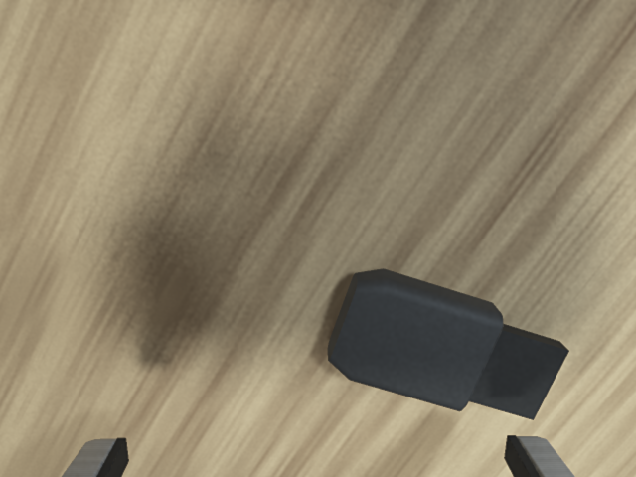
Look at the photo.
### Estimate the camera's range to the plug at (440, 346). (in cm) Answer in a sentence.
It's 11.4 cm away.

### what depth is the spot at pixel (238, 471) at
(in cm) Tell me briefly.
13.7 cm, roughly.

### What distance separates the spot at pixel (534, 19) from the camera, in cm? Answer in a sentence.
It's about 10.6 cm away.

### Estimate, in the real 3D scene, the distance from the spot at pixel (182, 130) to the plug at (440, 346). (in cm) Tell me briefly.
Just about 7.4 cm.

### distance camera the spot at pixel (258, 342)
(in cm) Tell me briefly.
12.6 cm or so.

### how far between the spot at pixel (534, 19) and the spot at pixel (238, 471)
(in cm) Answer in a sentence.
My estimate is 13.0 cm.

